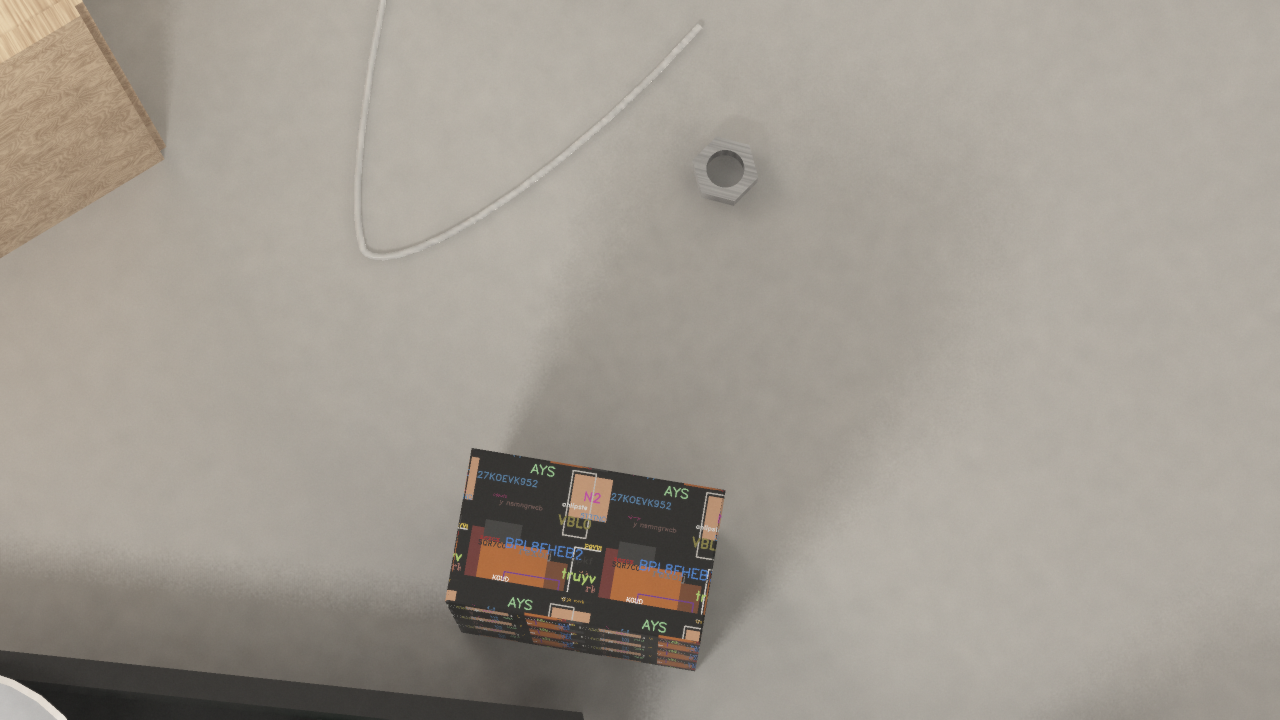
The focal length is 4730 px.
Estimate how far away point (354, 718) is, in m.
1.992
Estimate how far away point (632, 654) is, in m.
2.000
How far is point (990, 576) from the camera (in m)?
2.048
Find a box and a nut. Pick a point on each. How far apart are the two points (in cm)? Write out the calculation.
Box: pixel (584, 559), depth ≈ 187.1 cm
Nut: pixel (730, 150), depth ≈ 205.8 cm
Gap across the image ≈ 18.1 cm
Depth gap = 205.8 − 187.1 = 18.7 cm
Distance = √(gap across the image² + depth gap²) = √(18.1² + 18.7²) = 26.0 cm
